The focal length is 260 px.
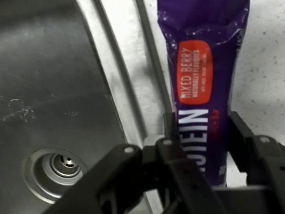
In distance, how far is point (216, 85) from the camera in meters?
0.138

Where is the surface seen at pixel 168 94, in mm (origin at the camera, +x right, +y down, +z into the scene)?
(23, -11, 232)

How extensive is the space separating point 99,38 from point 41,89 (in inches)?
7.93

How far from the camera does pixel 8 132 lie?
42.3cm

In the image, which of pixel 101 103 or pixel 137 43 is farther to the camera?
pixel 101 103

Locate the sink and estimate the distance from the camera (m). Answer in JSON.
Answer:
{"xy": [11, 64], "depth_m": 0.374}

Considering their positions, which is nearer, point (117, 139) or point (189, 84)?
point (189, 84)

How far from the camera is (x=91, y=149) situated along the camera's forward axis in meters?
0.422

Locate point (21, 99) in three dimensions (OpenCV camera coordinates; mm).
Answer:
(-179, -11, 396)

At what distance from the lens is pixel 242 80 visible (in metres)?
0.221

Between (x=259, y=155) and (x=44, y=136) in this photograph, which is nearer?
(x=259, y=155)

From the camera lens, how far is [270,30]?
203mm

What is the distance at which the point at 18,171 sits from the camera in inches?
17.91

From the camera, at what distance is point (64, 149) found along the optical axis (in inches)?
16.90

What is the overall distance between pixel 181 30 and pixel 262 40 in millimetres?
111

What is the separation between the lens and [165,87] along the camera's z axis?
0.229 metres

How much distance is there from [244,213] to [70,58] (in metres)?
0.324

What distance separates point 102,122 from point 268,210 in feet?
1.074
